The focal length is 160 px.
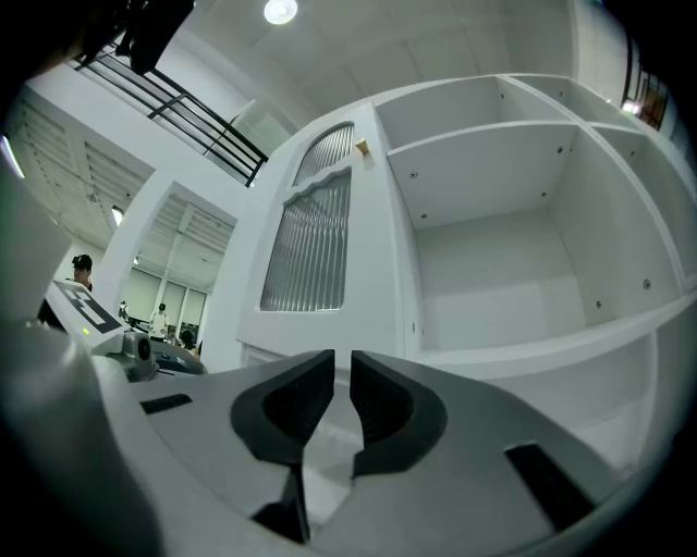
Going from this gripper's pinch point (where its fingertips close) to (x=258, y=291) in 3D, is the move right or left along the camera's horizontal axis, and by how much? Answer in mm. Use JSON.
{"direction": "left", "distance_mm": 153}

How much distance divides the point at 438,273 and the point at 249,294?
41.4cm

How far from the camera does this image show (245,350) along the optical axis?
10.29 inches

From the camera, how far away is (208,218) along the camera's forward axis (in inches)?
67.13

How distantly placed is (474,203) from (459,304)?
23.5 cm

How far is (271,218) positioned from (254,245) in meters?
0.814

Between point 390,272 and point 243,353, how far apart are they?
30.0 cm

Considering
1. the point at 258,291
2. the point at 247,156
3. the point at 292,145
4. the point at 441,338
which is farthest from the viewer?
the point at 247,156

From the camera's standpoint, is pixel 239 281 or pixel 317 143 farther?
pixel 239 281

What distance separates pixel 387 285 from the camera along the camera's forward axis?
153 millimetres

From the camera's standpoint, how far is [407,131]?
1.365 feet

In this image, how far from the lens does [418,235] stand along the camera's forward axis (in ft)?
1.389

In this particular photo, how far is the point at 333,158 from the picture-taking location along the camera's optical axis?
31.6 centimetres

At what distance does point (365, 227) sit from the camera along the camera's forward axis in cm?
19.2

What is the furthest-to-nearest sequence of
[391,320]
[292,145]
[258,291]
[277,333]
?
[292,145]
[258,291]
[277,333]
[391,320]

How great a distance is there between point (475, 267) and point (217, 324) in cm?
144.6

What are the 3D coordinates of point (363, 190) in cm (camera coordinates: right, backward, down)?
(2.3, -21.7, -11.7)

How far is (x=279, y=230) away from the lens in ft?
1.049

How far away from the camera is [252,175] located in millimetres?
1848

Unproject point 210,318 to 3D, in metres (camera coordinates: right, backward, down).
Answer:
(-1.108, -1.094, 0.360)

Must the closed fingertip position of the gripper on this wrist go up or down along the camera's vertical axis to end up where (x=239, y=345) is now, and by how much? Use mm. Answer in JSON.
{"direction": "down", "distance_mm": 324}

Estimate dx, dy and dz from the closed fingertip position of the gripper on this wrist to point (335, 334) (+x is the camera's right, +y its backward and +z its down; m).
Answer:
(-0.004, -0.057, 0.010)

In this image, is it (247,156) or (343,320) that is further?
(247,156)

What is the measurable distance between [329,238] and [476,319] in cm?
33.9

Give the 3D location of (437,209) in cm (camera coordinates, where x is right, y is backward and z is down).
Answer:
(21.3, -34.7, -15.3)

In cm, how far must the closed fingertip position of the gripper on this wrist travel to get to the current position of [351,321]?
5.5

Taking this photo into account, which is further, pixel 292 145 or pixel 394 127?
pixel 292 145
